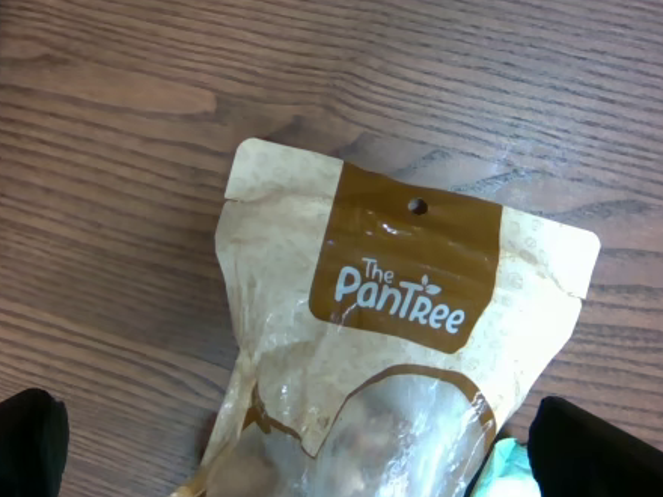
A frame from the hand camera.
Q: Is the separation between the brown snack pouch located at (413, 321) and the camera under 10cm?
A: no
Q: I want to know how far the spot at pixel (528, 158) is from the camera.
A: 21cm.
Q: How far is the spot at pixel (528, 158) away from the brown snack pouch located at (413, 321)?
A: They're about 8cm apart.
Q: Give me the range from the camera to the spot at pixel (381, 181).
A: Roughly 20cm from the viewpoint.
